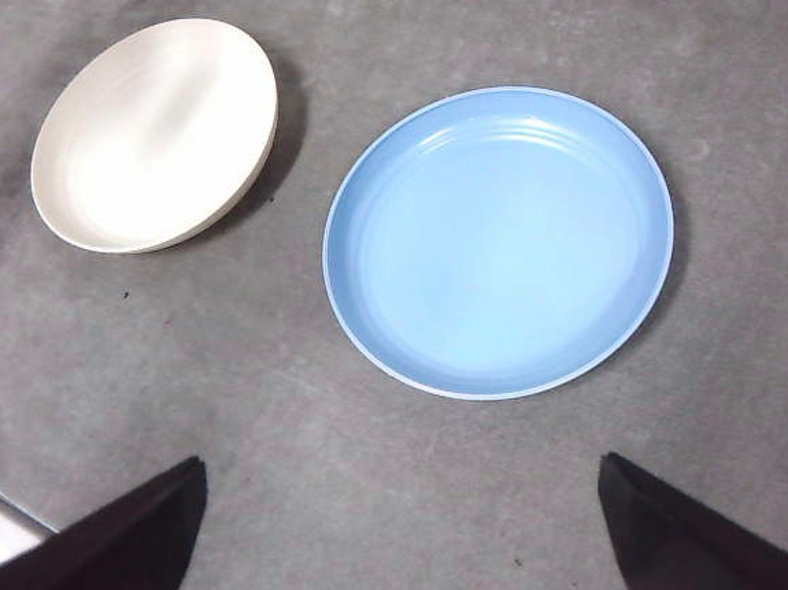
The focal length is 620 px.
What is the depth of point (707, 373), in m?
0.325
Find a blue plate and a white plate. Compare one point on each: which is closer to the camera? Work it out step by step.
Blue plate: pixel (502, 240), depth: about 37.7 cm
White plate: pixel (152, 130), depth: about 48.0 cm
Comparison: 37.7 < 48.0
Closer: blue plate
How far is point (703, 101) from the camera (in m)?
0.382
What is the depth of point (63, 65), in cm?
54.7
